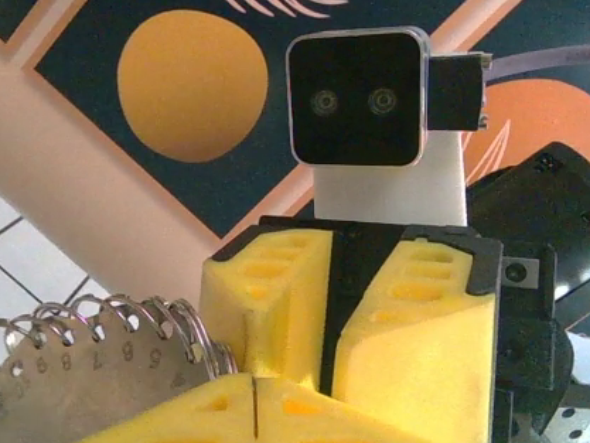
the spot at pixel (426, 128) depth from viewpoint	0.178 meters.
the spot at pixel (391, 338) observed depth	0.105 meters.
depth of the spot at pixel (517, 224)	0.237 meters.
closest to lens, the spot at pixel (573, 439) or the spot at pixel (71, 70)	The spot at pixel (573, 439).
